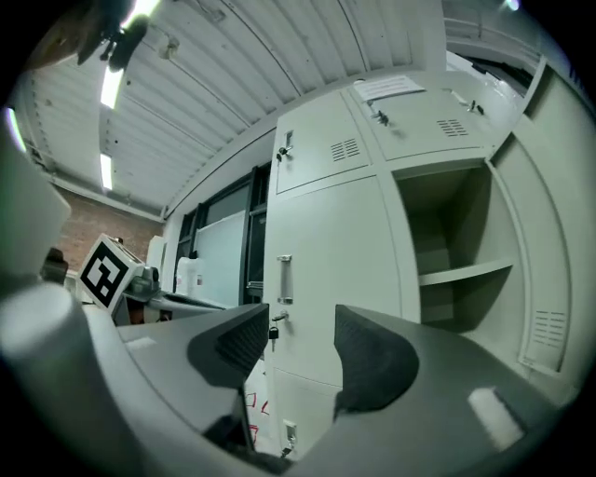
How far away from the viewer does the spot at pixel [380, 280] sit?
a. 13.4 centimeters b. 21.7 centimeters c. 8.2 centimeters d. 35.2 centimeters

b

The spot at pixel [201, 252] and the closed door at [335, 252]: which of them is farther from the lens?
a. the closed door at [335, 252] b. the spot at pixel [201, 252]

b

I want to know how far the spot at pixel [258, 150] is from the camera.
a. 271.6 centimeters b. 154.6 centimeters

b

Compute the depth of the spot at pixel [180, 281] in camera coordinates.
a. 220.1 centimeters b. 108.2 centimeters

b

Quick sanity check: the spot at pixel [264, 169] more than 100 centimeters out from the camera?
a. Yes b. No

a

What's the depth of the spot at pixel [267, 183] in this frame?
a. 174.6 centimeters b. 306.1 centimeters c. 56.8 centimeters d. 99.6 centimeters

a

